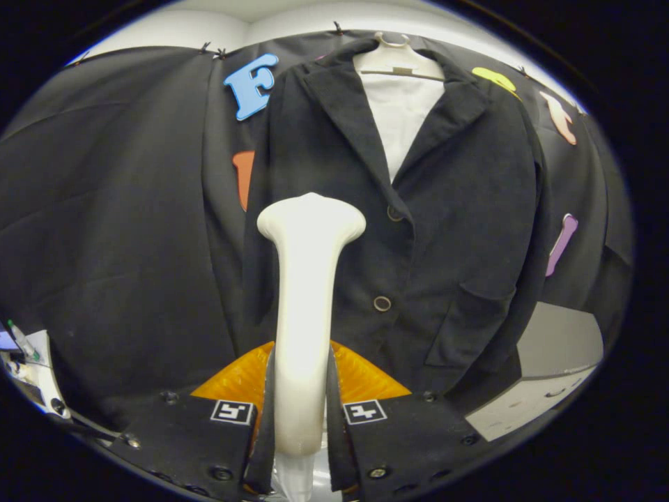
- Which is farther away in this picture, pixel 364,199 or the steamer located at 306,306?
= pixel 364,199
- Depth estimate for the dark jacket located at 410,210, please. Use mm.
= 239
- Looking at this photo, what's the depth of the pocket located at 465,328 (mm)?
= 236
